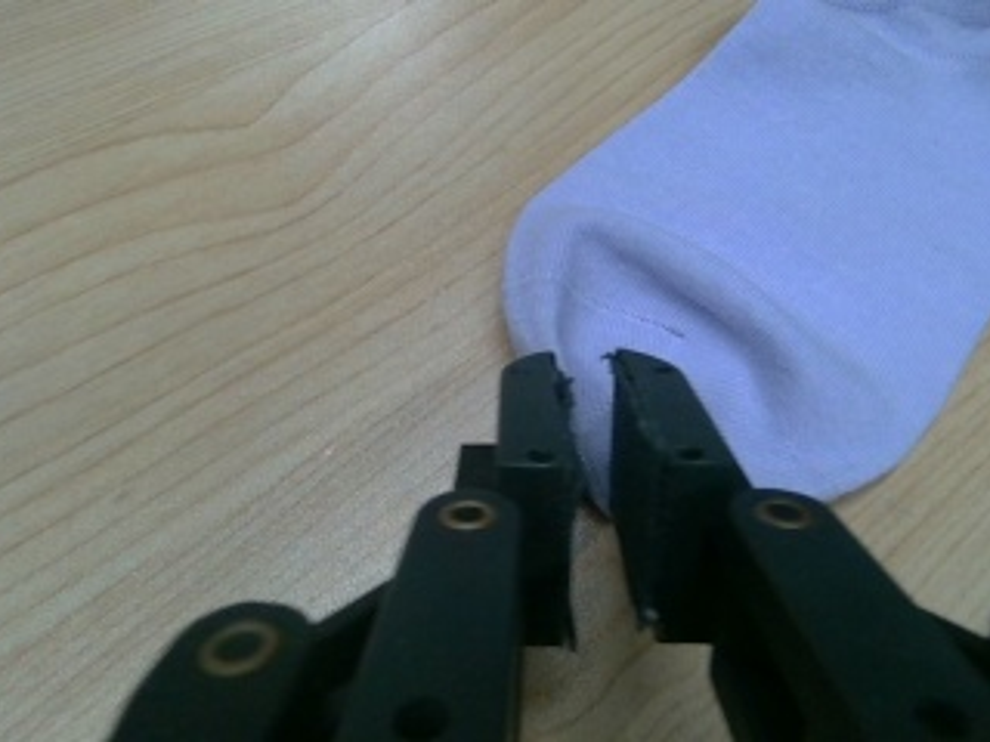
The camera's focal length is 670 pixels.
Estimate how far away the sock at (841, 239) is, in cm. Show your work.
True span ≈ 8.6 cm
Endpoints: (696, 71), (959, 375)
Apparent span = sqrt((959 - 696)^2 + (375 - 71)^2) = 402 px
Distance = focal length * true span / apparent span = 670 * 8.6 / 402 = 14.3 cm
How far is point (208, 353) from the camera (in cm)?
11.8
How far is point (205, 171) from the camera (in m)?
0.14
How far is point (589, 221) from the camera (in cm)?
11.5
